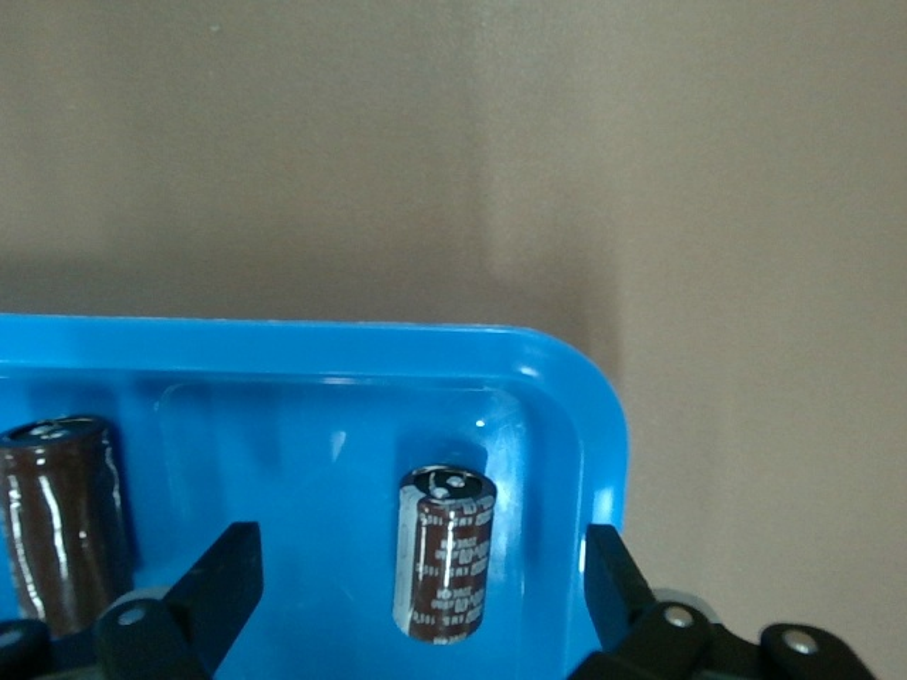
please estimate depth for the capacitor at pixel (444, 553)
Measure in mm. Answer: Approx. 157 millimetres.
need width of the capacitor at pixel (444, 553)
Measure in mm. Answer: Approx. 27 millimetres.
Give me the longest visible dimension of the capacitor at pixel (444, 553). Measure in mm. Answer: Approx. 52 millimetres.
